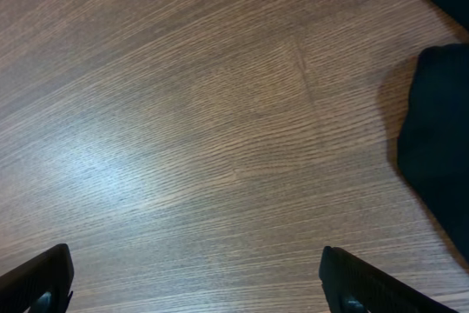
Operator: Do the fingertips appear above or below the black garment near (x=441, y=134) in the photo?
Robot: In the photo, the fingertips are below the black garment near (x=441, y=134).
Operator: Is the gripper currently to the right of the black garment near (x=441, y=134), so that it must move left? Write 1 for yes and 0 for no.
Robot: 0
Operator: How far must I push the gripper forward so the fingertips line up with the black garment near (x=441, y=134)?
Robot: The forward offset of the black garment near (x=441, y=134) from the gripper's fingertips along the gripper's pointing direction is 10.8 centimetres.
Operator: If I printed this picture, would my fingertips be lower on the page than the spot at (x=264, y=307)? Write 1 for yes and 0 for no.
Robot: 0.
